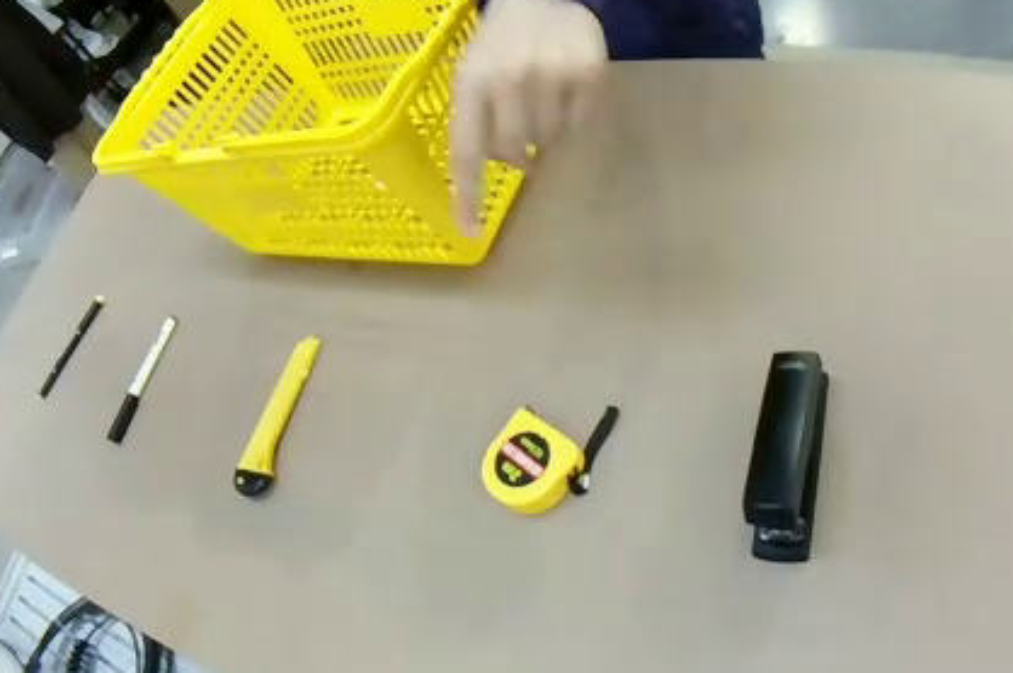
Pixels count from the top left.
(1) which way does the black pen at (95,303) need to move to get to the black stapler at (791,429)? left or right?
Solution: right
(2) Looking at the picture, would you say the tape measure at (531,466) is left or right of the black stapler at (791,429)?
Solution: left
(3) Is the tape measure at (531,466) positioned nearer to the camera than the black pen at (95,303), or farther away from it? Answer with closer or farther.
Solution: closer
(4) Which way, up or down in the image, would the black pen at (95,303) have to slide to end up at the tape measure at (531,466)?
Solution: down
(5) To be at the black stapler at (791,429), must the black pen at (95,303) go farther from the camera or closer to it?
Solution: closer
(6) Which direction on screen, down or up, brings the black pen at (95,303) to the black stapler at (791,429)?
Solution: down
